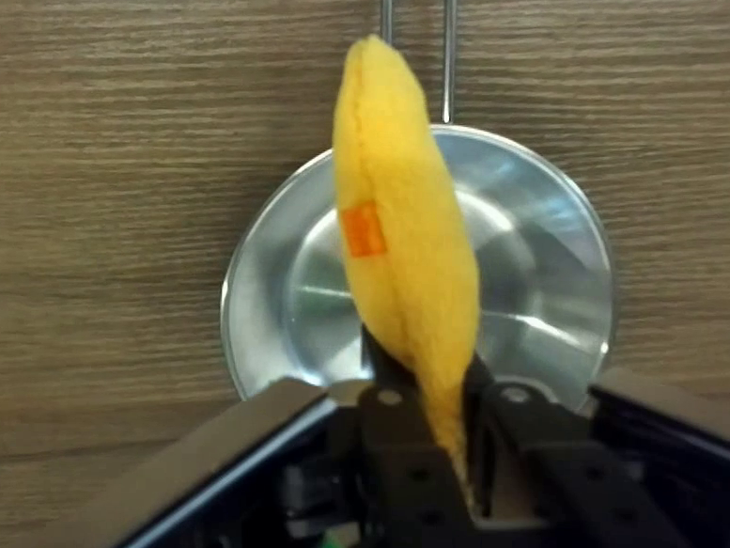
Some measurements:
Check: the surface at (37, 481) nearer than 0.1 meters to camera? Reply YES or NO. NO
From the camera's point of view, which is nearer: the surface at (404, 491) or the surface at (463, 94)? The surface at (404, 491)
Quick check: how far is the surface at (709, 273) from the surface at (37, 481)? Around 0.282 meters
